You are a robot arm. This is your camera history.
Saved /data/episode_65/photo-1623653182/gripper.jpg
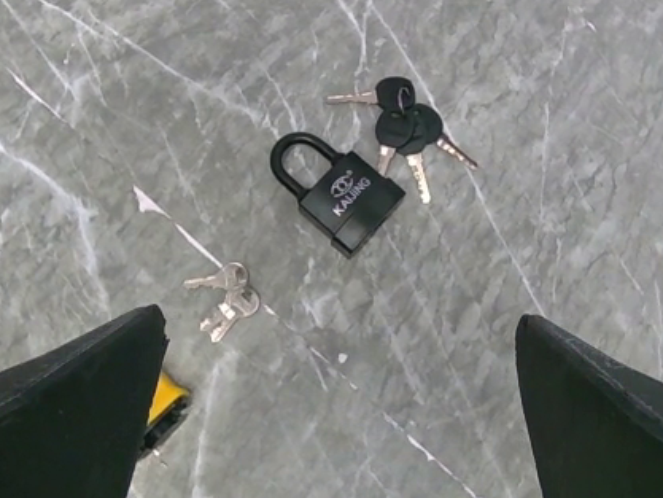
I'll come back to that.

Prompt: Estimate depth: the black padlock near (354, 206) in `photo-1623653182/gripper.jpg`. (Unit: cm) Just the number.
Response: 39.9

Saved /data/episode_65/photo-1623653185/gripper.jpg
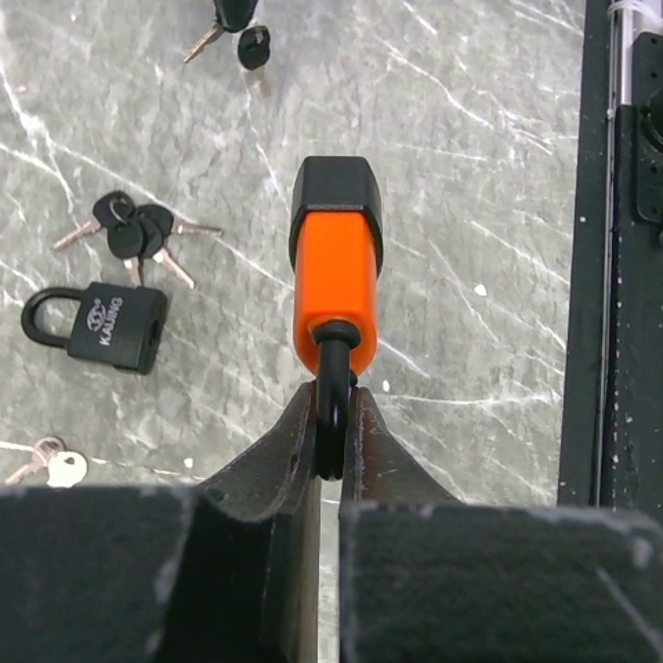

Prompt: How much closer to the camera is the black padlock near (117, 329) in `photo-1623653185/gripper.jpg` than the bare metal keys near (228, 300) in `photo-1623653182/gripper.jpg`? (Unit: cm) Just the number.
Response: 5.3

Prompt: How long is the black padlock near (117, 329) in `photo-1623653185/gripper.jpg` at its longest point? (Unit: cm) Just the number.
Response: 9.0

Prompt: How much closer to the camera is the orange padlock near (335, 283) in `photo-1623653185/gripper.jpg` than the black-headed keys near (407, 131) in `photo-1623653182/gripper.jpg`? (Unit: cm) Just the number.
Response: 31.5

